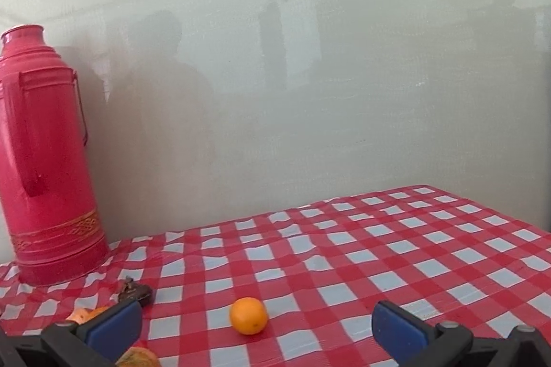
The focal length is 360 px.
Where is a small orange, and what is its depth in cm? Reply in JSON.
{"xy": [249, 315], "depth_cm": 28.1}
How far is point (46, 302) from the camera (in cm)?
37.3
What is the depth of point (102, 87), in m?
0.51
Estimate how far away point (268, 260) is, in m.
0.42
